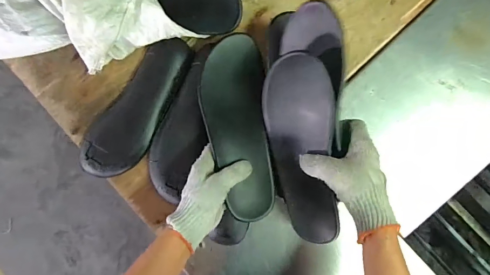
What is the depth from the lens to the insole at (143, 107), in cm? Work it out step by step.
Opposite edges: (183, 39), (92, 175)
True span parallel to the image plane ≈ 27.1 cm
Span in pixels = √((183 - 92)² + (175 - 39)²) = 164 px
Focal length ≈ 340 px
Distance = focal length × true span / span in pixels = 340 × 27.1 / 164 = 56.2 cm
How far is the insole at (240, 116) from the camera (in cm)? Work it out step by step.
Opposite edges: (229, 35), (245, 222)
True span parallel to the image plane ≈ 26.8 cm
Span in pixels = √((245 - 229)² + (222 - 35)²) = 188 px
Distance = focal length × true span / span in pixels = 340 × 26.8 / 188 = 48.5 cm
